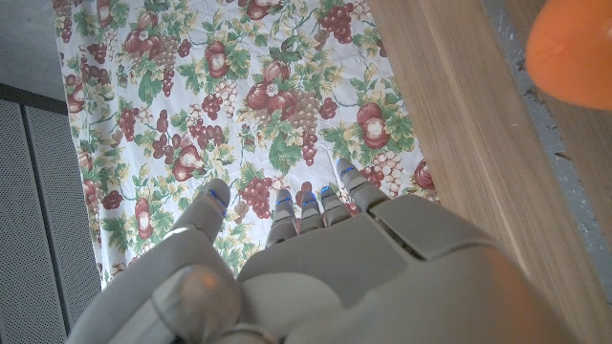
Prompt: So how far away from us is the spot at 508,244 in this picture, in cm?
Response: 28.8 centimeters

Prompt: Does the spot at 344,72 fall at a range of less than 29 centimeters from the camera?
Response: no

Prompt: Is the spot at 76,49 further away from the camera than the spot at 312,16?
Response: yes

